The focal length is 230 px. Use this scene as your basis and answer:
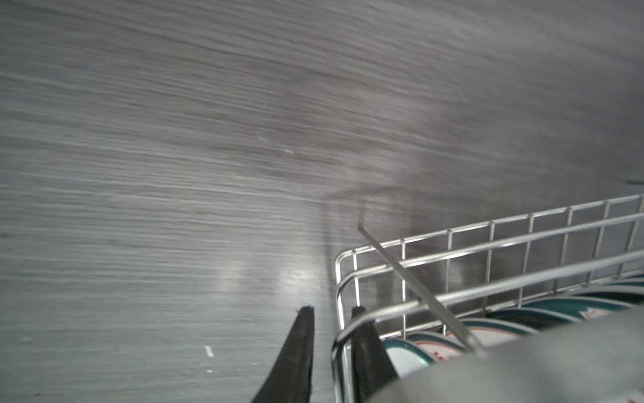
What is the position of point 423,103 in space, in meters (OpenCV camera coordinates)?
(0.056, -0.050, 0.136)

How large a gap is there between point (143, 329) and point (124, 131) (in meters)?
0.117

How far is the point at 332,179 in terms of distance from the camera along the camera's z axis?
14.0 centimetres

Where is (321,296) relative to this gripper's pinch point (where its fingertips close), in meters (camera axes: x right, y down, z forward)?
(-0.006, 0.020, 0.070)

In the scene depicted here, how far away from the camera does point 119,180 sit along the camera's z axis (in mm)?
118

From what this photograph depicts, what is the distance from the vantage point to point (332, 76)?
12.3 cm

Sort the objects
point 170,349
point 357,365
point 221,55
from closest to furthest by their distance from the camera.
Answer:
point 357,365, point 221,55, point 170,349

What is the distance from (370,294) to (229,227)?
0.111m

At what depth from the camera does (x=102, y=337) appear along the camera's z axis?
0.465ft

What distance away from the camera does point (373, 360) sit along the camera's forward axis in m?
0.064

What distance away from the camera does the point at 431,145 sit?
145 millimetres

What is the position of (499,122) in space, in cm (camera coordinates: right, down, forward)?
(11.2, -4.3, 14.9)

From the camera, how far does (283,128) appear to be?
126 mm

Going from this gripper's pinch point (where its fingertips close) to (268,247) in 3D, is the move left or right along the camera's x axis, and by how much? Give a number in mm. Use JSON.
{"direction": "left", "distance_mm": 39}

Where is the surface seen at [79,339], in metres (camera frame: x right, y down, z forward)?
(-0.155, 0.084, 0.139)

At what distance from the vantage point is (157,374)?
6.19 inches

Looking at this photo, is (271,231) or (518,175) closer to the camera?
(271,231)

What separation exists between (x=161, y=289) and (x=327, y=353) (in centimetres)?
12.8

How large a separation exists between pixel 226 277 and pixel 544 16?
0.247 meters

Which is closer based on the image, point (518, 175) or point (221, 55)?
point (221, 55)

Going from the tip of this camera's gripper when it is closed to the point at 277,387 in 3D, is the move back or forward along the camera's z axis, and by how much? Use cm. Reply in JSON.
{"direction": "back", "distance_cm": 3.8}

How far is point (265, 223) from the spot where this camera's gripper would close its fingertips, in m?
0.069

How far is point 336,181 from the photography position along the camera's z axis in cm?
14.0

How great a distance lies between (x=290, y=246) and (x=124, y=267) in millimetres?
96

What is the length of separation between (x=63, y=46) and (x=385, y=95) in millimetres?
154

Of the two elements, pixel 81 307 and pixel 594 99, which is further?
pixel 594 99

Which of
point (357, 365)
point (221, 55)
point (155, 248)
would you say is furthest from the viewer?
point (155, 248)
